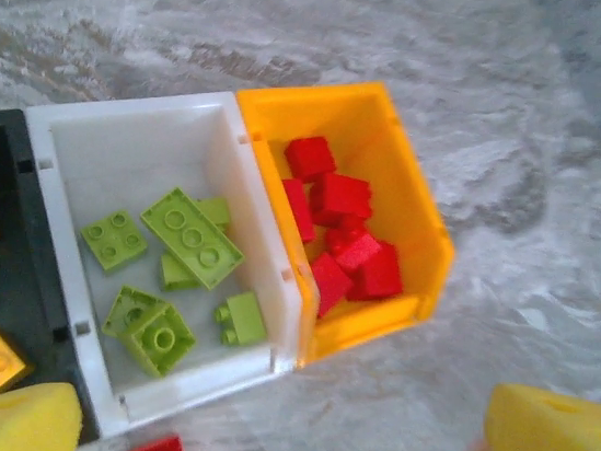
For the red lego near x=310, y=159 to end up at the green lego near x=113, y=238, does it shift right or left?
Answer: left
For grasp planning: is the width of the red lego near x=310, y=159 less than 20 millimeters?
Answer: no
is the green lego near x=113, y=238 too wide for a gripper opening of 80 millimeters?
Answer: no
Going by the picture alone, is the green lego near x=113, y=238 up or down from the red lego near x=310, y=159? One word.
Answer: down
